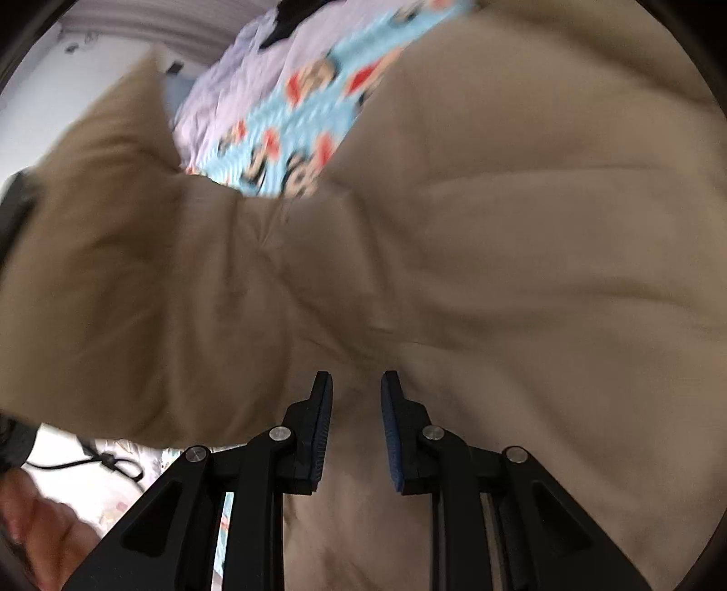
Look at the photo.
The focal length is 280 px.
Prompt: How far into the scene is the surface at (510, 440), counting from the camera (meters)? No need to be exact. Reply in plain English.
Response: 0.08 meters from the camera.

Prompt: the surface at (259, 167) vs the surface at (385, 491), which is further away
Reply in plain English.
Response: I think the surface at (259, 167).

Prompt: The surface at (517, 497) and the surface at (334, 234): which is further from the camera? Reply in plain English.
Response: The farther one is the surface at (334, 234).

Prompt: Range to the surface at (226, 155) (meters)? No need to be exact. Reply in plain English.
Response: Roughly 0.30 meters.

Prompt: I need the actual distance from the surface at (510, 440) to the surface at (490, 359), not the on-screen one. Give it in meters. No need to be exact. Reply in plain English.
Response: 0.03 meters

